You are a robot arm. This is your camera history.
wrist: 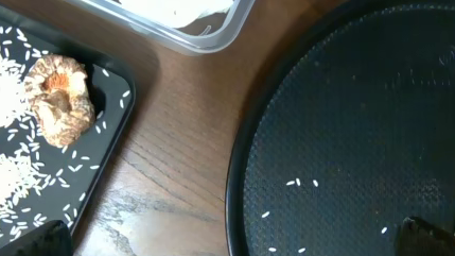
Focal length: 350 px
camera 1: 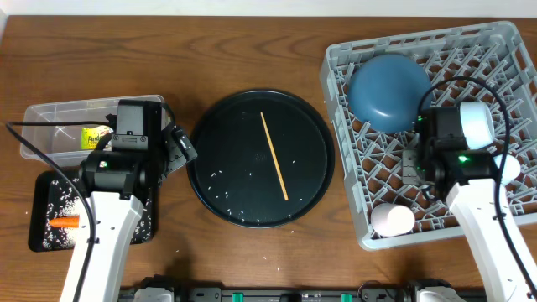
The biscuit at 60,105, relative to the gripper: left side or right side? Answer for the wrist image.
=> The answer is left.
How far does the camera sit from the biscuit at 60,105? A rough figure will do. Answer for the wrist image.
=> About 9 inches from the camera.
